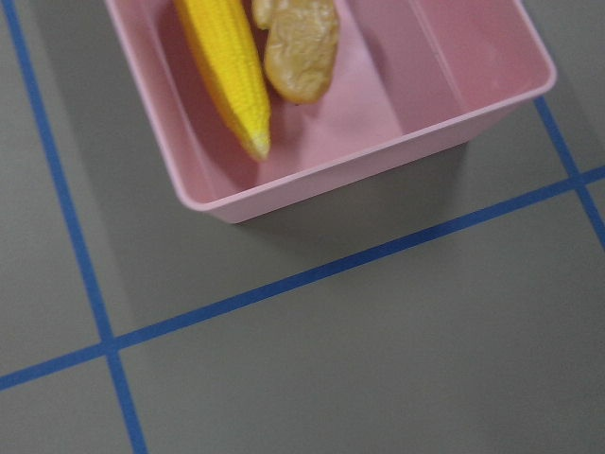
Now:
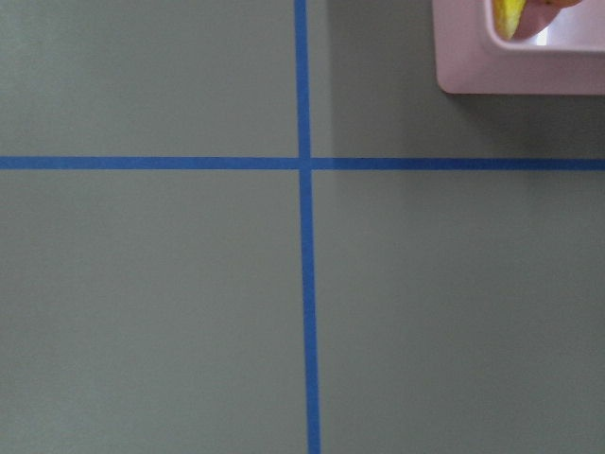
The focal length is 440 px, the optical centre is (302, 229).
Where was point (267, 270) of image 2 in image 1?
out of view
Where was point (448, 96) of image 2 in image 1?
[237, 225]
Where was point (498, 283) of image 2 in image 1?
[348, 400]
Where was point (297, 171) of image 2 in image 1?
[103, 357]
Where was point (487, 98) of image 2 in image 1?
[277, 215]
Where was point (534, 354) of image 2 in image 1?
out of view
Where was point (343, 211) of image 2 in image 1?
[163, 381]
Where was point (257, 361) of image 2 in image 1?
out of view
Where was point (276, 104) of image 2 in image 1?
[65, 296]
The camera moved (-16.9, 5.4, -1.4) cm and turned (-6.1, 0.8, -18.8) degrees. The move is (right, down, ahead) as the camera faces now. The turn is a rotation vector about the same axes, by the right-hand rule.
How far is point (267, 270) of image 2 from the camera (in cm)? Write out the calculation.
Match in image 1: out of view, so can't triangulate
Depth: about 34.7 cm
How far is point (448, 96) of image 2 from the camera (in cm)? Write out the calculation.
Match in image 1: (237, 225)
Lens distortion: small
With the camera's turn undone = (237, 225) rotated by (6.1, -0.8, 18.8) degrees = (243, 157)
Disparity in x = 243 - 448 = -205 px
Pixels from centre = 243 - 302 = -59 px
Depth = (focal length * move right - pixels from centre * move ahead) / disparity = (440 * (-16.9) - (-59) * (-1.4)) / (-205) = (-7436 - 82.6) / (-205) = -7518.6 / (-205) = 36.7 cm
